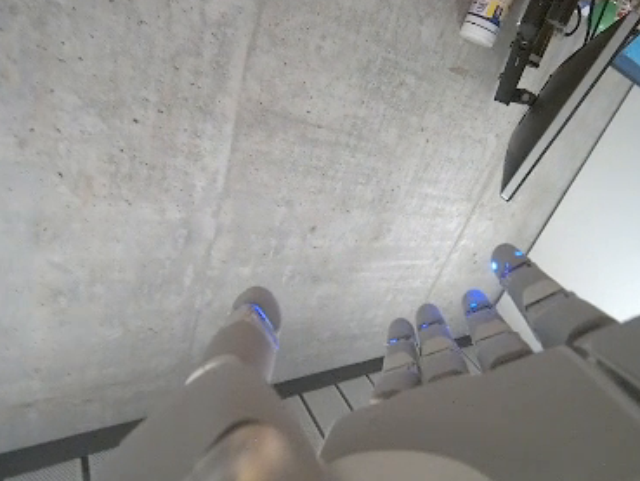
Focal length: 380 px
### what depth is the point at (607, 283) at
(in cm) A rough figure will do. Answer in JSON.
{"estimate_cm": 195}

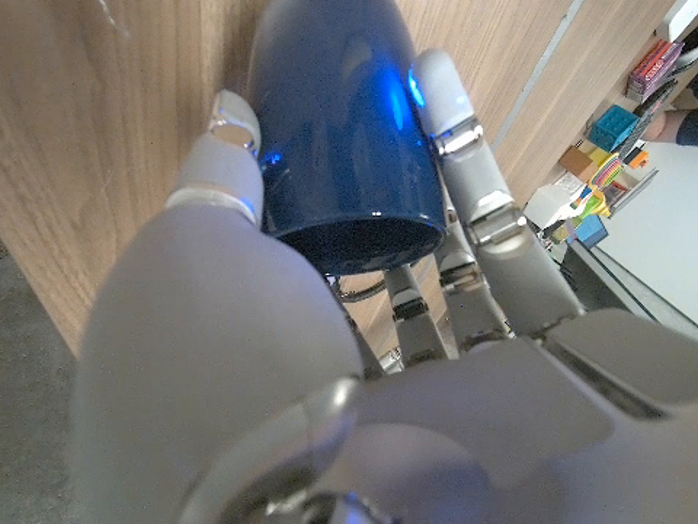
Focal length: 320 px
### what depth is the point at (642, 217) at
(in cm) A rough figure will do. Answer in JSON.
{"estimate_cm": 195}

